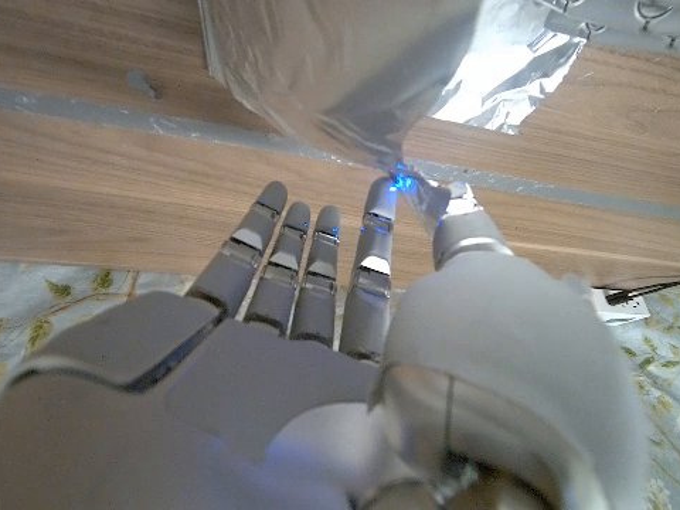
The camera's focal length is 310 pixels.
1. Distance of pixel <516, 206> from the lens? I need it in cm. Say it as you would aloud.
thirty-five centimetres
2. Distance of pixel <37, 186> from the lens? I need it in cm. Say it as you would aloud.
twenty-nine centimetres
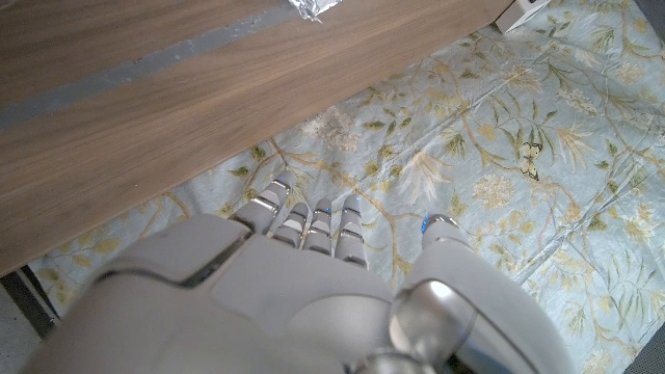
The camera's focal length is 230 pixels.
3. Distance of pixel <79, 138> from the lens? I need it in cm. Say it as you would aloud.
twenty-three centimetres
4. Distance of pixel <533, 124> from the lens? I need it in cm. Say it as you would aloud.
fifty-four centimetres
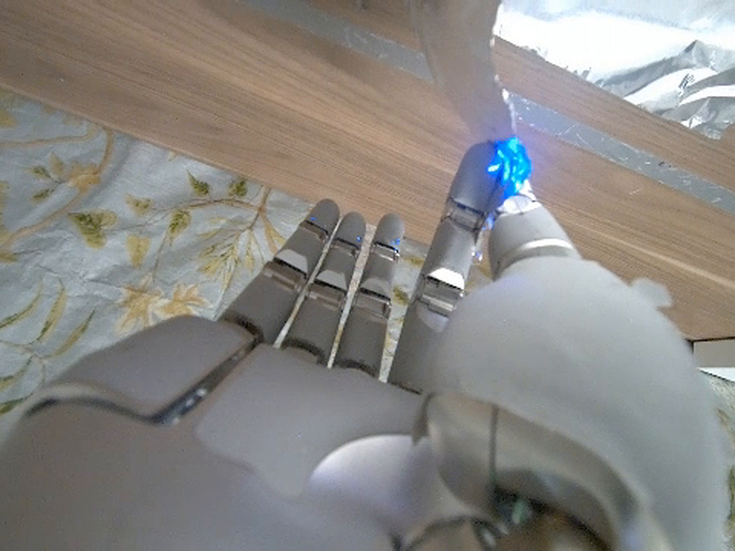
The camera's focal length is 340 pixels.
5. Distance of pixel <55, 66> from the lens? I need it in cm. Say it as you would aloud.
thirty-eight centimetres
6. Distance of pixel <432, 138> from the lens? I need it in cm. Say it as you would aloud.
thirty-two centimetres
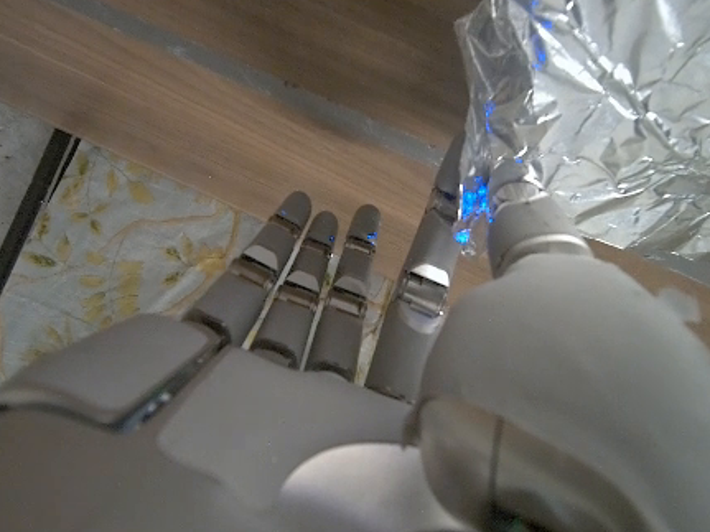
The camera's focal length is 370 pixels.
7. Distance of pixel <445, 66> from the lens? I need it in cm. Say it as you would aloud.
fifteen centimetres
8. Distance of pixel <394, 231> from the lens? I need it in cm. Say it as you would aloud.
thirty-two centimetres
